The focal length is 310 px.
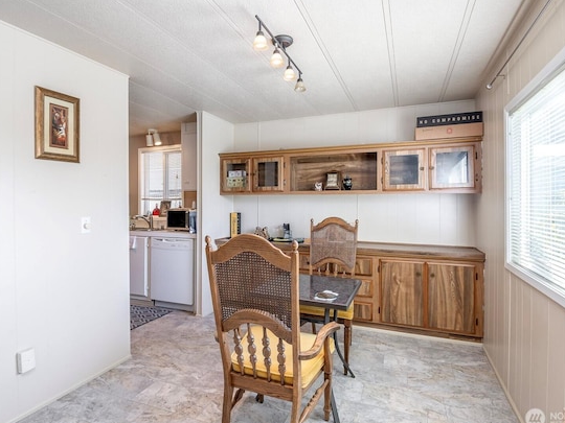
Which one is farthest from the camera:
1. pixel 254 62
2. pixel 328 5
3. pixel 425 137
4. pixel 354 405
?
pixel 425 137

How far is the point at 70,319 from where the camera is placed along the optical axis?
91.9 inches

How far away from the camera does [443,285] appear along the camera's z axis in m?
3.04

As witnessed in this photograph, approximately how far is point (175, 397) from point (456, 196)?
328 cm

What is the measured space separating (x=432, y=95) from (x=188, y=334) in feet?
11.8

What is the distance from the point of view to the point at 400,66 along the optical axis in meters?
2.56

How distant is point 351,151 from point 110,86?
2.46m

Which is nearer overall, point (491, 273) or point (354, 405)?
point (354, 405)

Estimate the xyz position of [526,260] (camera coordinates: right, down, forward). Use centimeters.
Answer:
(154, 31, 194)

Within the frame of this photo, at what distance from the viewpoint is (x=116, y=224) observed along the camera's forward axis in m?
2.71

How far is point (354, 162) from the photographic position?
3773 mm

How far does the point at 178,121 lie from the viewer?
4298 mm

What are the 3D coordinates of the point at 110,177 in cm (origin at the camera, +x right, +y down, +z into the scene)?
(-144, -29, 264)

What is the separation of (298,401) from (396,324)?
6.82ft

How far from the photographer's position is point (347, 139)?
3.92m

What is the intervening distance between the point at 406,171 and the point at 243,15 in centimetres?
229

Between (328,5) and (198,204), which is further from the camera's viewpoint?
(198,204)

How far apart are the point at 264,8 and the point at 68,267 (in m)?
2.23

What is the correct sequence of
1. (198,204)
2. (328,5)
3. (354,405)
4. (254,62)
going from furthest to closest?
(198,204) > (254,62) > (354,405) > (328,5)

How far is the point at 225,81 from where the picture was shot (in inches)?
114

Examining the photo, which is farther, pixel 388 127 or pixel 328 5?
pixel 388 127

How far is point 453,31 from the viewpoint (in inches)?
79.7

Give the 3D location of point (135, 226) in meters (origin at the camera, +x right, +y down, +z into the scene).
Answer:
(-2.24, 0.22, 4.79)
